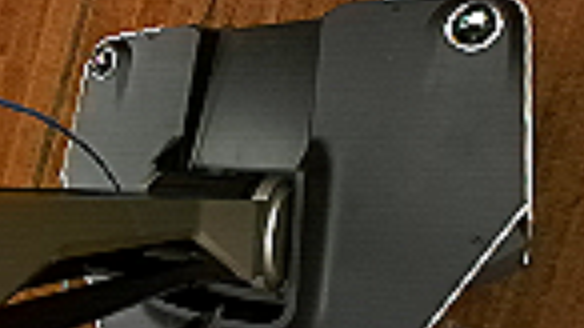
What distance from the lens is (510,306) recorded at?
632 mm

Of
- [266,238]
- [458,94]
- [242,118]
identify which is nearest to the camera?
[266,238]

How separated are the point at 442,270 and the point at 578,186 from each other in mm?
389

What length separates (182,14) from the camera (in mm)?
878

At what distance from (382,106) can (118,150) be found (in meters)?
0.39

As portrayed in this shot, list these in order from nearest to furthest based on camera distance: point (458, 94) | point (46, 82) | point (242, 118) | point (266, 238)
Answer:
point (266, 238), point (458, 94), point (242, 118), point (46, 82)

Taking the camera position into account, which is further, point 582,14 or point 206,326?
point 582,14

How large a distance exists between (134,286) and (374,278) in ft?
0.83

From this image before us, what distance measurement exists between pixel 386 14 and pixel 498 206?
257mm

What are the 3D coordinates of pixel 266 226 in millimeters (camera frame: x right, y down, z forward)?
(-26, 63, 364)

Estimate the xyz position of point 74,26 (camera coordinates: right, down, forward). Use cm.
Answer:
(-62.0, -39.3, 101.5)

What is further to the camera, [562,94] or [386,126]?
[562,94]

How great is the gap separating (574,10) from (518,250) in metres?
0.47

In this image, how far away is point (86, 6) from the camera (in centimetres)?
100.2

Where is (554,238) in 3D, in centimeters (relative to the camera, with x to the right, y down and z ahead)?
(43.5, 12.4, 61.3)

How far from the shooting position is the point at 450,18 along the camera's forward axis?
16.48 inches

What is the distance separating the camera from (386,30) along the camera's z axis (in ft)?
1.46

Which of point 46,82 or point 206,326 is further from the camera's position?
point 46,82

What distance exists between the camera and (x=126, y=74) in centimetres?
57.2

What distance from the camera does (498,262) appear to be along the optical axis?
379 millimetres

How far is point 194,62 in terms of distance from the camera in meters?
0.53

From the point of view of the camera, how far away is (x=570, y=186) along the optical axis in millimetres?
608

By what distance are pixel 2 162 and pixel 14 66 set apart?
0.992 ft
